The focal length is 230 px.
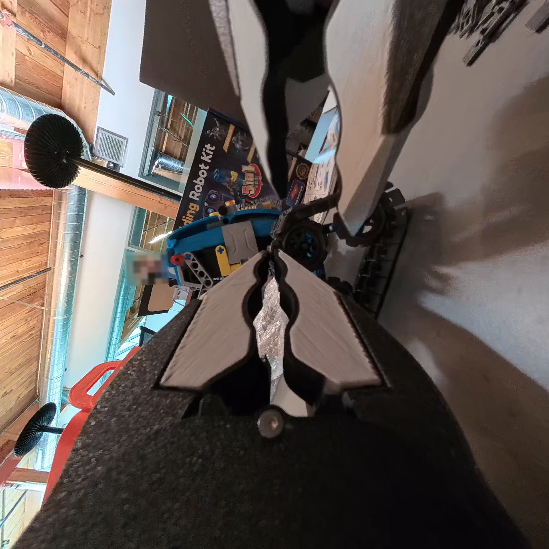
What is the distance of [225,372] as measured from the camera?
66 millimetres

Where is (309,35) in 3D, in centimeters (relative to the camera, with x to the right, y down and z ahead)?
(1.6, -11.2, 10.8)

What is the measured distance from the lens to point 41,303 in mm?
3881

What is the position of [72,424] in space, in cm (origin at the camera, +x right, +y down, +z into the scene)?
(-35.6, 26.5, 40.7)

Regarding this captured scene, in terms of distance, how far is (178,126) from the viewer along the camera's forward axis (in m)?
4.60

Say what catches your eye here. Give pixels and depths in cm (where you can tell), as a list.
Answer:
- black wheel (371,228)
- open instruction booklet (325,160): 33.3 cm

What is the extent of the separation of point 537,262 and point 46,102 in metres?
4.52

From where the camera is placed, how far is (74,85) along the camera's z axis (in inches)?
117.66

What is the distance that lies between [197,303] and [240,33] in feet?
0.39

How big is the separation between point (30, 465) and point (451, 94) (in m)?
6.51

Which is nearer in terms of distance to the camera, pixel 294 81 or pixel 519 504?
pixel 519 504

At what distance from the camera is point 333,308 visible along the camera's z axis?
0.293ft

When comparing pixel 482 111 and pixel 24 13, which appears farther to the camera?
pixel 24 13

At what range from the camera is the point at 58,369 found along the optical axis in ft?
11.53

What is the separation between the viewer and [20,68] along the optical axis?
242.8 centimetres

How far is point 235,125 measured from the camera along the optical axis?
0.42 metres

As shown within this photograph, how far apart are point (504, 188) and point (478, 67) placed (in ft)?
0.32

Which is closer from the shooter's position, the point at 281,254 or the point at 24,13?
the point at 281,254
